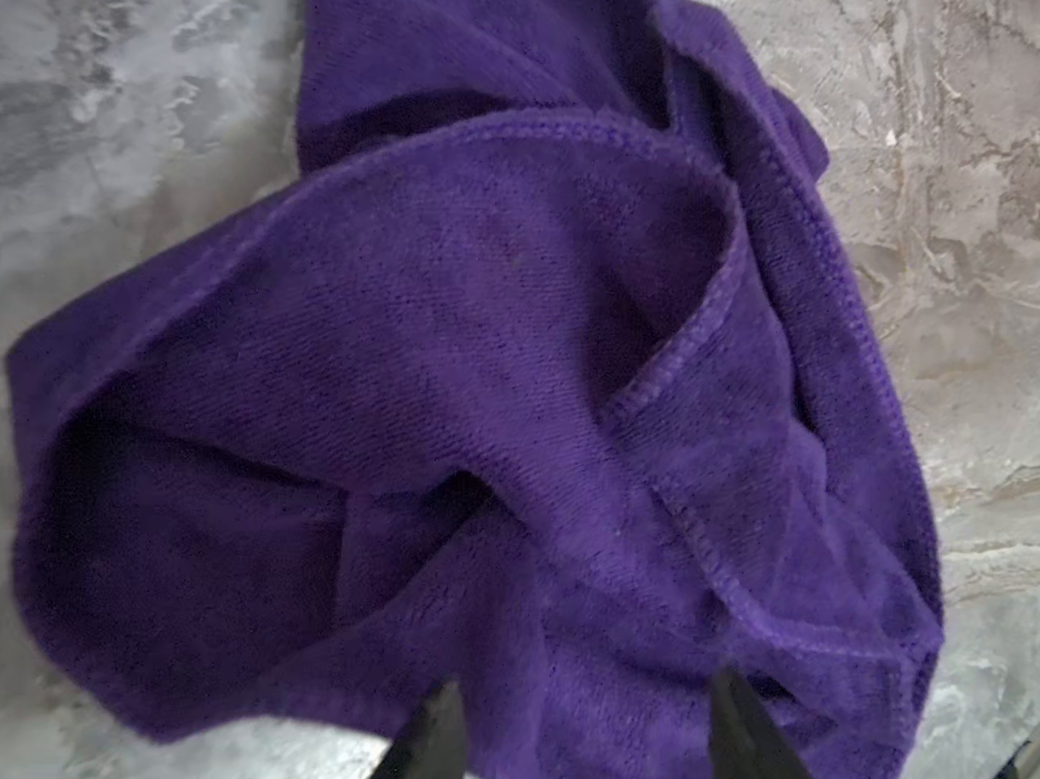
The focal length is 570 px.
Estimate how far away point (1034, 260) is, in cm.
26.4
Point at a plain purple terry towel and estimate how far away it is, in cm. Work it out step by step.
Position in the image: (485, 422)
Edges: (16, 345), (874, 345)
Span in pixels = 874 - 16 = 858 px
Real span ~ 19.3 cm
Depth = focal length * real span / span in pixels = 570 * 19.3 / 858 = 12.8 cm
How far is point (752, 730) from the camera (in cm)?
7.7
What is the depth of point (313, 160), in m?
0.128
